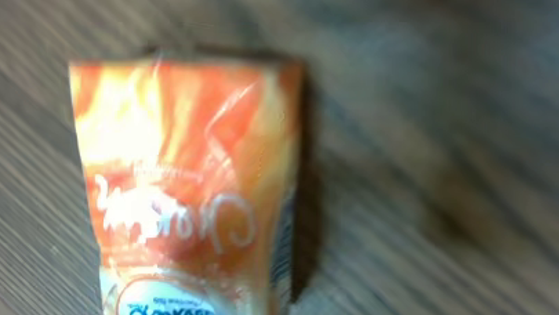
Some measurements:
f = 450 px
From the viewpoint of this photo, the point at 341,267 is 0.124 m away.
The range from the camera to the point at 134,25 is 0.124 m.
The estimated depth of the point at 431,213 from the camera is 0.113 m.
